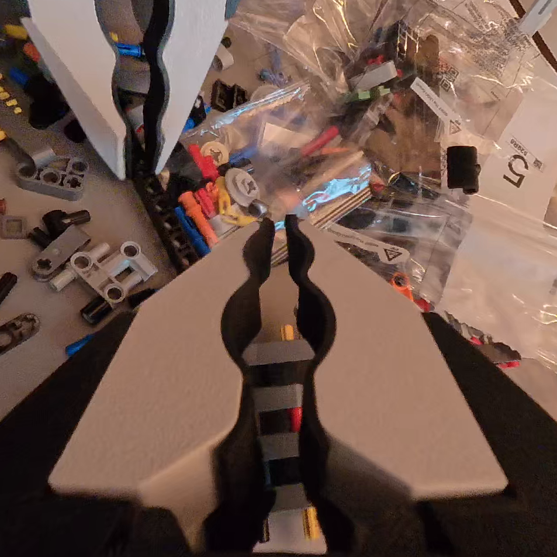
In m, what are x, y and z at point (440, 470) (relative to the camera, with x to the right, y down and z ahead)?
(0.023, 0.027, 0.066)

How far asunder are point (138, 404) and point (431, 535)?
4.6 cm

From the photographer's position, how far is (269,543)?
0.168 m

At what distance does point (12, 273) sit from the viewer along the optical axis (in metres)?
0.160

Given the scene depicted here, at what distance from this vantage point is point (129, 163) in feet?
0.589

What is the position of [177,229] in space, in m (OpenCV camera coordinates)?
(-0.041, -0.020, 0.189)

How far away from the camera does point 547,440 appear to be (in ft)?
0.232

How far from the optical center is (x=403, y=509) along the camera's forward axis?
0.064 m

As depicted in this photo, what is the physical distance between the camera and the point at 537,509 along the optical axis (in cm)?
6.2

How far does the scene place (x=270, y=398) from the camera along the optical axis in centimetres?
16.7

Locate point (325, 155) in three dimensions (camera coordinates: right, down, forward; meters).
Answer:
(0.022, -0.058, 0.217)

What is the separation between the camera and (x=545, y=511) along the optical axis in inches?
2.43

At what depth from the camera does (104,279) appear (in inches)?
6.66
